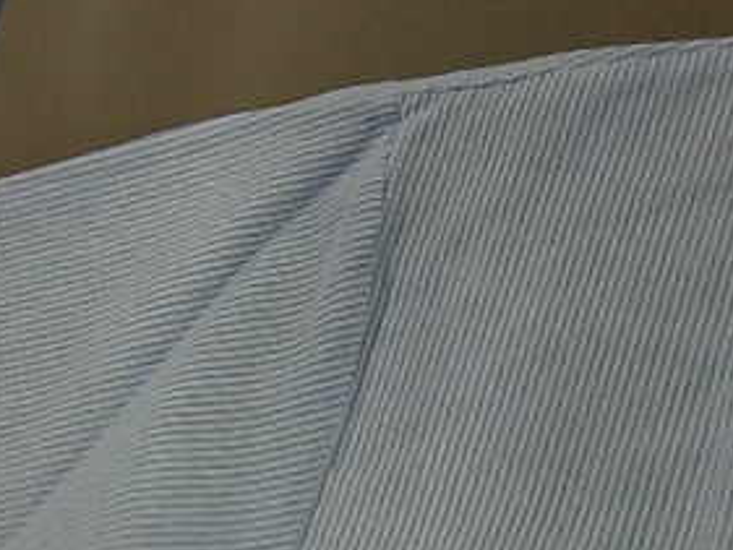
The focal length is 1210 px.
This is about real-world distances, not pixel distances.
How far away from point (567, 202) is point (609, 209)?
0.039 feet

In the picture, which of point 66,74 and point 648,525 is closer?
point 648,525

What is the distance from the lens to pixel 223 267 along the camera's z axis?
0.36 meters

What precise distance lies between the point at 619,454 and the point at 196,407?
0.12 meters

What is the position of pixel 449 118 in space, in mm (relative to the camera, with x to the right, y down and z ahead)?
(24, -45, 353)

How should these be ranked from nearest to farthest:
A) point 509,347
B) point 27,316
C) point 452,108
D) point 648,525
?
point 648,525
point 509,347
point 452,108
point 27,316

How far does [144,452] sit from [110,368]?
30 mm

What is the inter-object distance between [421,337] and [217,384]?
62 millimetres

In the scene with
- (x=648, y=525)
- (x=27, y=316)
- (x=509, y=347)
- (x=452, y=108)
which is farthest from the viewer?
(x=27, y=316)

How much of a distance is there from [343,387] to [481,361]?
40 mm

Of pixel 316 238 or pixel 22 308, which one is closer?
pixel 316 238

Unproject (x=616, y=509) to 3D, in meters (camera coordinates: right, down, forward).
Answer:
(0.064, 0.060, 0.302)

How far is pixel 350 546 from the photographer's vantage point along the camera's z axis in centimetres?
32.3

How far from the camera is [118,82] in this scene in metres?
0.40

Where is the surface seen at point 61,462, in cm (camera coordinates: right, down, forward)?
(-9.1, 5.6, 36.3)

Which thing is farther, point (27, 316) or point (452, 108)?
point (27, 316)

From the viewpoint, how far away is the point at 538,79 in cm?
34.6

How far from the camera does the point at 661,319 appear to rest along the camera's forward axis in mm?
314

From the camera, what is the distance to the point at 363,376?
0.34 m

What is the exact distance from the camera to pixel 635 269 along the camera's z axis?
32.1cm

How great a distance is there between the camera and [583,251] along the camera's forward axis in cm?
32.8

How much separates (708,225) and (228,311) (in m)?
0.14

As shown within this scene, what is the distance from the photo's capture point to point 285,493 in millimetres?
334
